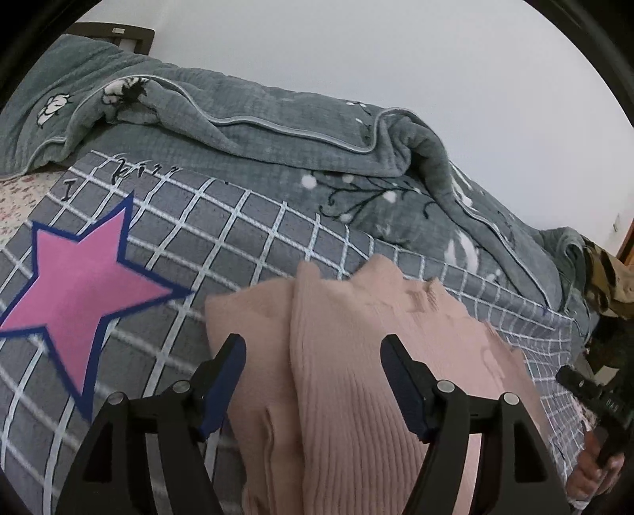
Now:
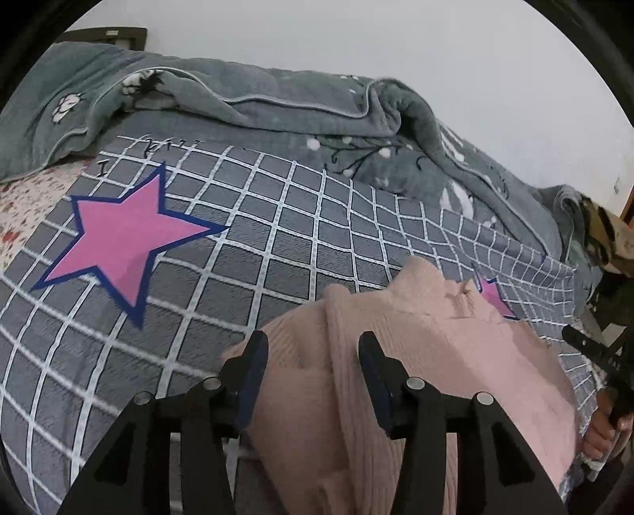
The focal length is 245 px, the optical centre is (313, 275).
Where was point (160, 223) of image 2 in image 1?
[117, 277]
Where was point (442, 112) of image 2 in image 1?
[449, 148]
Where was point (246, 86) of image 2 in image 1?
[239, 106]
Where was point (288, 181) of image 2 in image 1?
[273, 232]
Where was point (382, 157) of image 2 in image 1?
[385, 201]
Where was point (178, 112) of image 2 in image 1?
[161, 130]
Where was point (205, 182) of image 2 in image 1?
[175, 226]
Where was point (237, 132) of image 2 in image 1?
[222, 160]
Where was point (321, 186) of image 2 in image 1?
[311, 240]
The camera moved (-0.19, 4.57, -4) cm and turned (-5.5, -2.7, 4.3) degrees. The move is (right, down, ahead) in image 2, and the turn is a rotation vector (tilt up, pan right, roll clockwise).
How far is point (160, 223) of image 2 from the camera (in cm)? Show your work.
Same point in image 1: (117, 277)
Lens distortion: too large to triangulate
Depth ≈ 18.5 cm
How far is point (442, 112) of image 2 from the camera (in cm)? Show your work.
Same point in image 1: (449, 148)
Lens distortion: too large to triangulate
Depth ≈ 55.1 cm
